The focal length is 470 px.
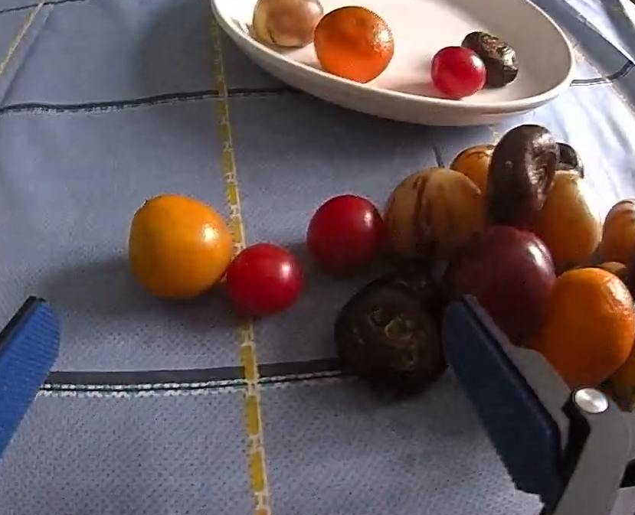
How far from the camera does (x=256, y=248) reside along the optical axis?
0.558 ft

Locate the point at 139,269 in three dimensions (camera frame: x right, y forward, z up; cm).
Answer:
(-6.3, 15.9, -0.6)

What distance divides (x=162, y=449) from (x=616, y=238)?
0.21 metres

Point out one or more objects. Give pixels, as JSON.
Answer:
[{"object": "plate", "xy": [548, 85]}]

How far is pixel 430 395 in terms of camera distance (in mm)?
165

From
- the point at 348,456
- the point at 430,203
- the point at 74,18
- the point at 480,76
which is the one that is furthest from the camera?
the point at 74,18

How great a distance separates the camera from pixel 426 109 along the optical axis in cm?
21.6

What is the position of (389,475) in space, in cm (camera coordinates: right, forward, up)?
(2.6, 14.5, -7.4)

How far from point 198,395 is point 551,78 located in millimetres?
276

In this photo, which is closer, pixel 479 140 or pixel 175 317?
pixel 175 317

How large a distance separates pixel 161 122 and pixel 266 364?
147 millimetres

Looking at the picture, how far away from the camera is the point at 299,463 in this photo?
0.480 feet

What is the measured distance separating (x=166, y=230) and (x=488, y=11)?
1.090ft

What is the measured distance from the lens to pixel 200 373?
0.16 meters

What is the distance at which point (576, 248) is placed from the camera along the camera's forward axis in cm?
18.4

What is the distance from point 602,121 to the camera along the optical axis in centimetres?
28.8

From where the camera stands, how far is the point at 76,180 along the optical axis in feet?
0.68

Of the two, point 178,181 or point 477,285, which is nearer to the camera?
point 477,285
